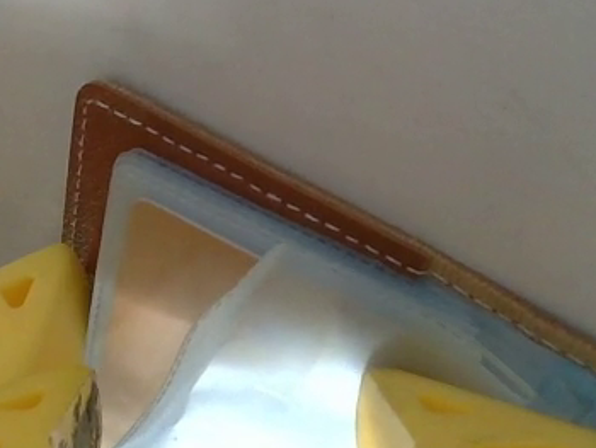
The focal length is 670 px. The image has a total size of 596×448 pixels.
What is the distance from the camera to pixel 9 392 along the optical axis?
0.080 m

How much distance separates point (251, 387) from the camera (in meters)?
0.109

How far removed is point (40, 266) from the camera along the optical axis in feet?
0.353

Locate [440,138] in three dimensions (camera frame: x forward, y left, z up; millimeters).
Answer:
(82, -17, 10)

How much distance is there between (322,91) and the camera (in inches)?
3.36

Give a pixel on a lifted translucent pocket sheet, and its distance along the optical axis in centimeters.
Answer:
[275,379], 10.6 centimeters

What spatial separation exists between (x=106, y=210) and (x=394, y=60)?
0.055 m

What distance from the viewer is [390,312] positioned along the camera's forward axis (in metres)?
0.090

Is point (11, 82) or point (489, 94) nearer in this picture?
point (489, 94)

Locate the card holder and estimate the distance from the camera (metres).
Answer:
(242, 174), 0.094 metres

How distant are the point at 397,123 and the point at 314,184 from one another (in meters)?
0.016

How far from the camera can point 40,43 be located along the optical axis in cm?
10.5

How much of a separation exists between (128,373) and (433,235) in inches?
2.52

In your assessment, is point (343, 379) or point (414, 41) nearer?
point (414, 41)

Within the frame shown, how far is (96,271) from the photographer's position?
0.113m

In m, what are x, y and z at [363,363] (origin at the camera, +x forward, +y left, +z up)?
(0.097, -0.009, -0.019)

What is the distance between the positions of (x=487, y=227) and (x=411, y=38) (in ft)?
0.082

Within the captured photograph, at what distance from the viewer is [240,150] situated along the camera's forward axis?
95 millimetres

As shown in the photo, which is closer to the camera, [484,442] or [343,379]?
[484,442]
